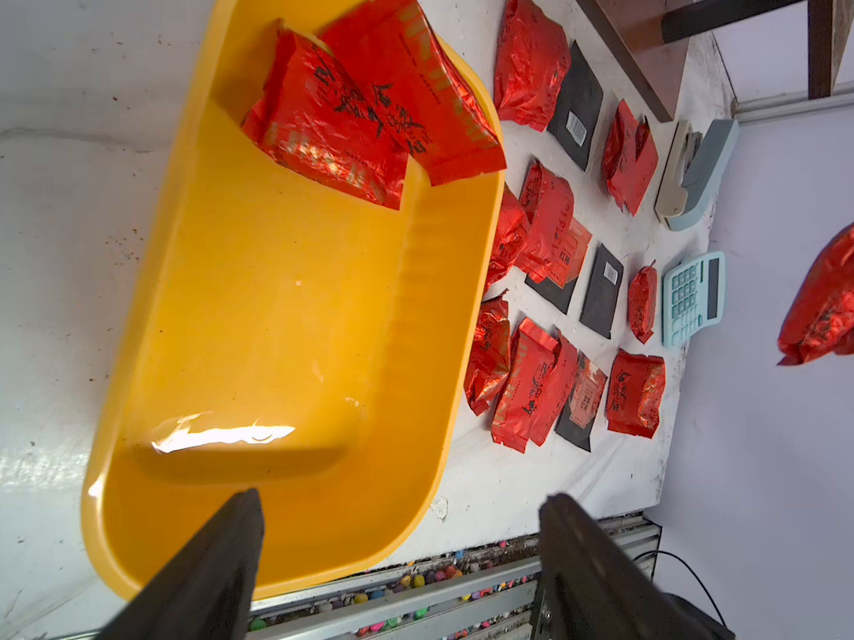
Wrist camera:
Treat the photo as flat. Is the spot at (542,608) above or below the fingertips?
The spot at (542,608) appears below the fingertips in the photo.
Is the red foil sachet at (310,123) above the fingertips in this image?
Yes.
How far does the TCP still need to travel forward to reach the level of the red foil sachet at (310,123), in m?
That'd be 0.150 m.
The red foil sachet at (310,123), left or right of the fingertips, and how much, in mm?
Best guess: 47 mm to the left.
